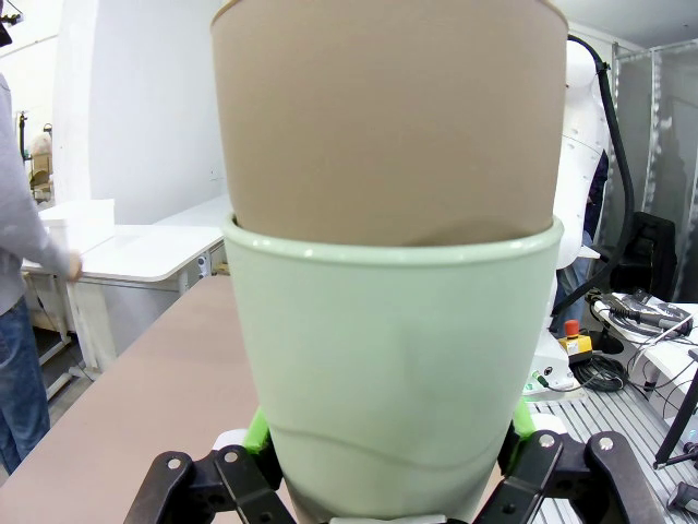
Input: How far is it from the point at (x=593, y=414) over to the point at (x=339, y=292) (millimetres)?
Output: approximately 869 millimetres
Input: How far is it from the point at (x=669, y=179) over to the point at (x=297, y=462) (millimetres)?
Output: approximately 3894 millimetres
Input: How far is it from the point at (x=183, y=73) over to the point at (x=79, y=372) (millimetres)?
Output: approximately 2071 millimetres
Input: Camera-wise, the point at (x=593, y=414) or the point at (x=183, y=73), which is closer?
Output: the point at (x=593, y=414)
